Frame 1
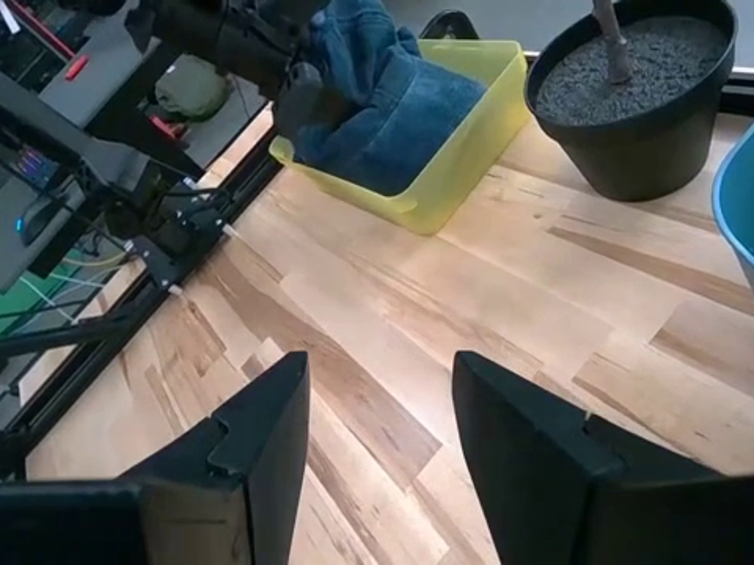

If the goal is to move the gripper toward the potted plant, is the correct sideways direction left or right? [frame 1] right
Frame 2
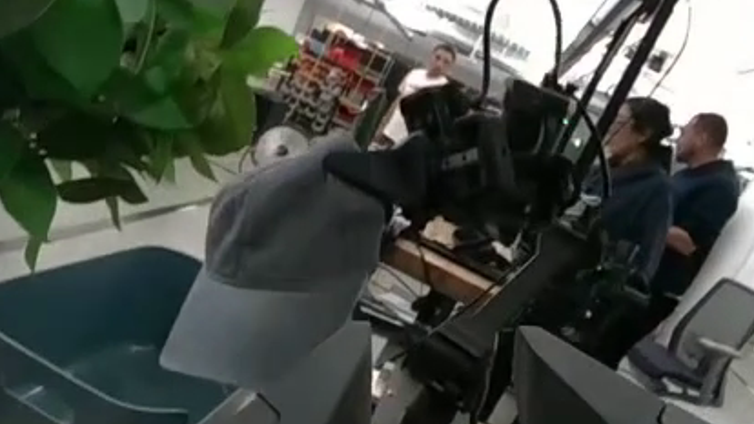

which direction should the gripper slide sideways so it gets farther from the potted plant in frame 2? right
